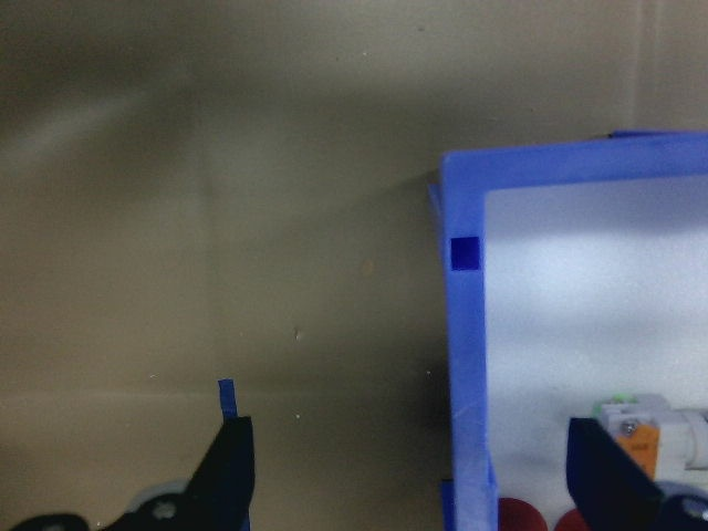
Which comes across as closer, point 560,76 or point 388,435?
point 560,76

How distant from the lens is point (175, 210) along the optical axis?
0.934 feet

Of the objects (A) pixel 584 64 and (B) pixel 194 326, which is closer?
(A) pixel 584 64

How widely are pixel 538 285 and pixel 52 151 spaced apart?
10.80 inches

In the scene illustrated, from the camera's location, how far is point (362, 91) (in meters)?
0.264

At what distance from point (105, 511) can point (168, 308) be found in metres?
0.151

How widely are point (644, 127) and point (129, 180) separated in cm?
27.3

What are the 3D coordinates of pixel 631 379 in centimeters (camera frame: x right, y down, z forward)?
(15.0, 6.3, 28.1)

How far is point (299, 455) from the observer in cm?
31.5

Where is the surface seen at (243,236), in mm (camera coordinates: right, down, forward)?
(-64, -17, 286)

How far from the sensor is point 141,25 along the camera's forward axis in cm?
26.2

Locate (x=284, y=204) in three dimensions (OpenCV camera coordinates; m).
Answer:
(-0.040, -0.034, 0.281)

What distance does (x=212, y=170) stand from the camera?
278 millimetres

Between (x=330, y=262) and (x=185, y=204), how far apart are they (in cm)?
8.6

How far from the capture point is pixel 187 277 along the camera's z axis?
0.294 meters

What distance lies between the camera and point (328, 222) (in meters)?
0.282

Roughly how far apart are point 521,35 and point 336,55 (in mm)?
92

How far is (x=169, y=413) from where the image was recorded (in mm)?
314

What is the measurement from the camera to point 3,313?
30.5 cm

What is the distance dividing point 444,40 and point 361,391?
0.646 ft

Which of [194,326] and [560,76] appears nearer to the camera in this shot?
[560,76]
